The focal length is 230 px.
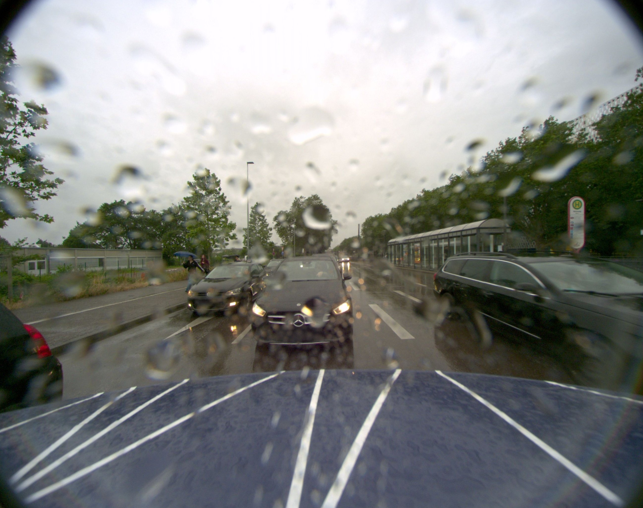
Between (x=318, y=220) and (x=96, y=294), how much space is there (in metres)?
55.5

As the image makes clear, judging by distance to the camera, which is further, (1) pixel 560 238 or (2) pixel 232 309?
(1) pixel 560 238

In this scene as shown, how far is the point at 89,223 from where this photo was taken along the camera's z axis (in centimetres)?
5451

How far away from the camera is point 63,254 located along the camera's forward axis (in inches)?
1352

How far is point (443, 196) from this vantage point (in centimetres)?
4277

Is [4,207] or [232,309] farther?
[4,207]

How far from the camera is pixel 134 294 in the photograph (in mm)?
9766

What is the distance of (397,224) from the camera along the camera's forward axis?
222 feet

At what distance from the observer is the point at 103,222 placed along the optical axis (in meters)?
53.6

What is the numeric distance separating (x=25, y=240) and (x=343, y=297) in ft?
85.6

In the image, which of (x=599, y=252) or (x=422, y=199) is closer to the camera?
(x=599, y=252)

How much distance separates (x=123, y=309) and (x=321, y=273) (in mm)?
6586

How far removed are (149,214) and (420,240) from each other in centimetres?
7016

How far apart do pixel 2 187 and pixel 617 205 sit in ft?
163

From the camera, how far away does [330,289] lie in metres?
4.40

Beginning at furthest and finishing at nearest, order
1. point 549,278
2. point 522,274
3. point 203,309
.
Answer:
1. point 203,309
2. point 549,278
3. point 522,274

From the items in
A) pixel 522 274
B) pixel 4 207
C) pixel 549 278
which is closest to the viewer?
pixel 522 274

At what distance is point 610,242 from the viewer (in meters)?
37.0

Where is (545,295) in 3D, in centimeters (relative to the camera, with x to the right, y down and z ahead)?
(397, 73, 397)

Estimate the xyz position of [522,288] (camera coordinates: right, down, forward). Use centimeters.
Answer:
(378, 65, 423)

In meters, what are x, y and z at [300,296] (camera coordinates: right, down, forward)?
(-0.36, 0.74, 3.91)

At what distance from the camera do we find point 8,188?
22.6ft

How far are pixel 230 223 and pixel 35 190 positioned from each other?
42.7ft
